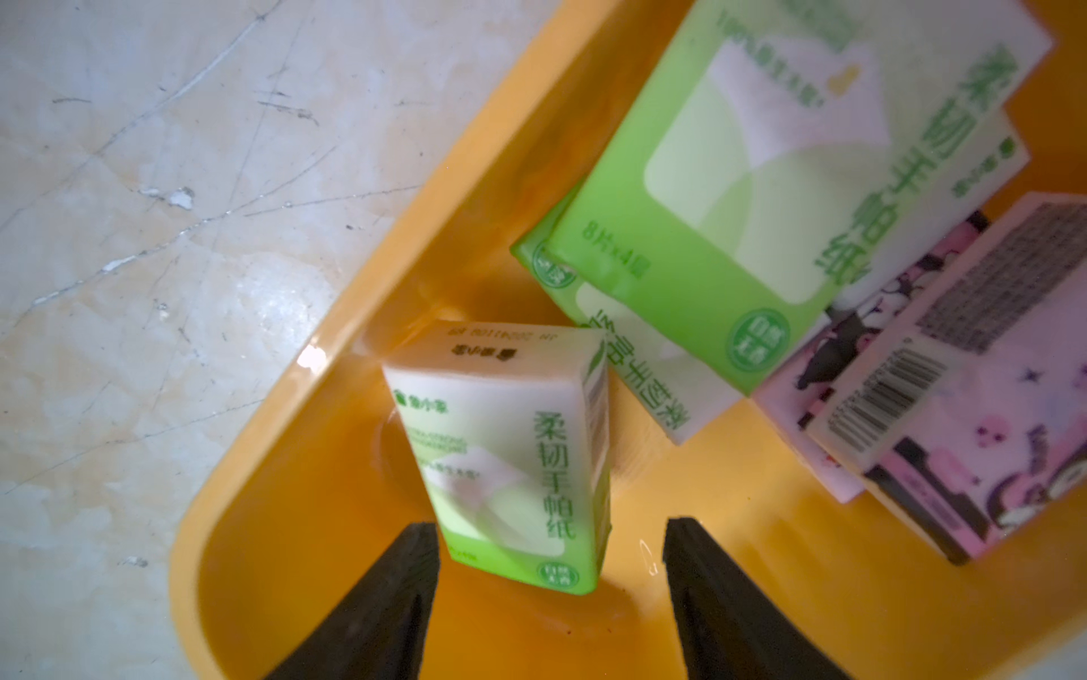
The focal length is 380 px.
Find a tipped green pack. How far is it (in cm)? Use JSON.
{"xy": [517, 466], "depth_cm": 9.3}
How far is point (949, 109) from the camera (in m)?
0.066
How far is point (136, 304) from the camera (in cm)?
12.9
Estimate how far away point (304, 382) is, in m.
0.070
